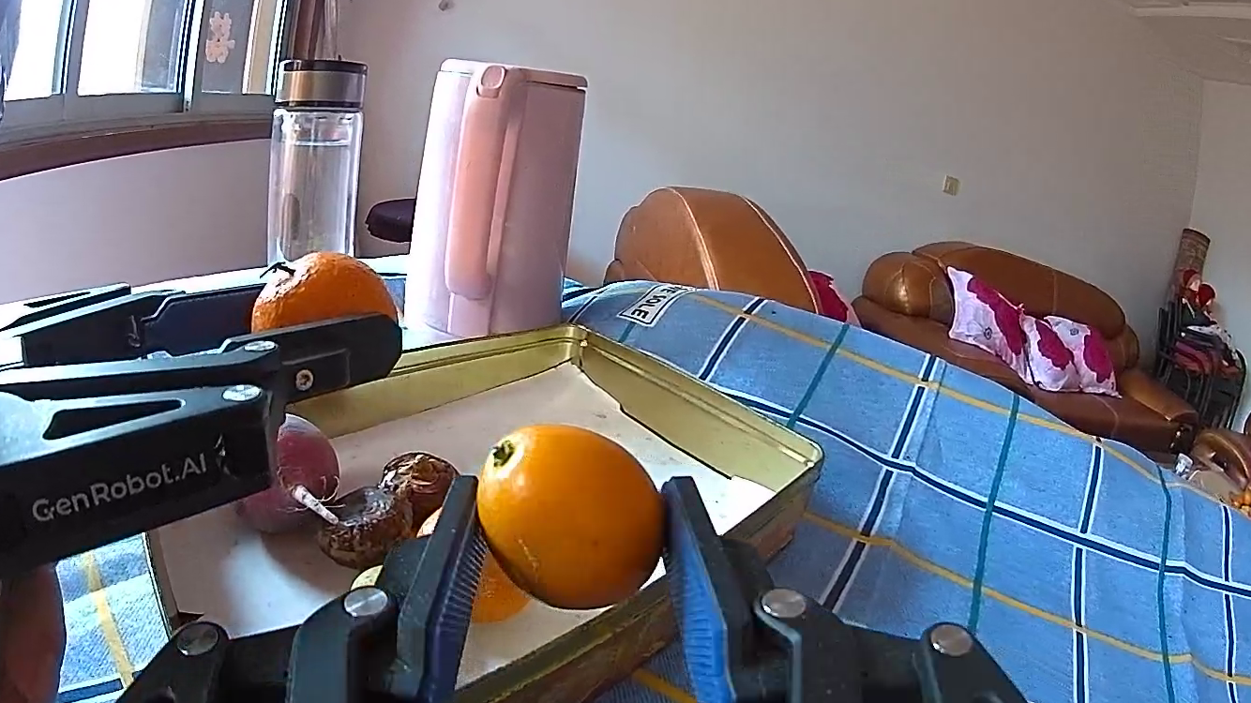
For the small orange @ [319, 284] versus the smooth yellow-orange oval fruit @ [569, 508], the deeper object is the small orange.
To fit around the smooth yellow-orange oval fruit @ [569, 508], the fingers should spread 1.3 in.
